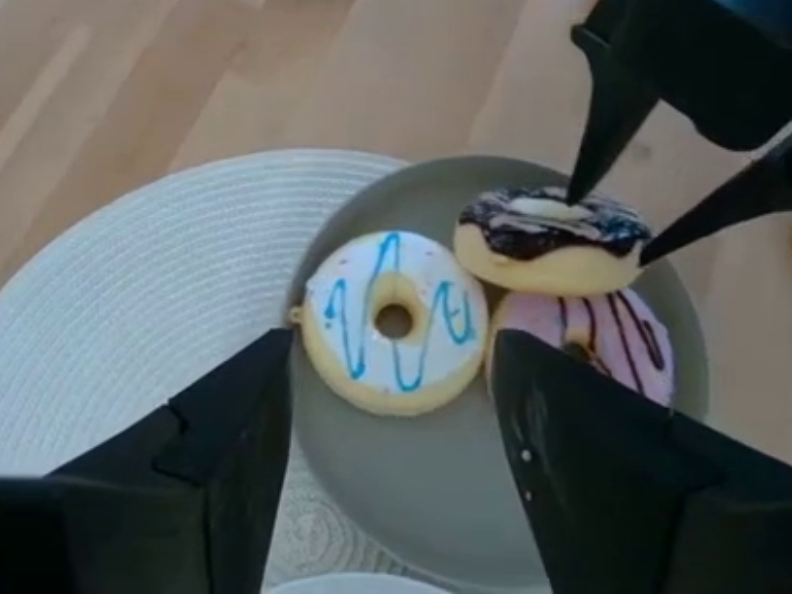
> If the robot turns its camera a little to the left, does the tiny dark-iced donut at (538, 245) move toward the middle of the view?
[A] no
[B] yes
A
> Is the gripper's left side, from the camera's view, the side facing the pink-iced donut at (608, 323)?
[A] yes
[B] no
B
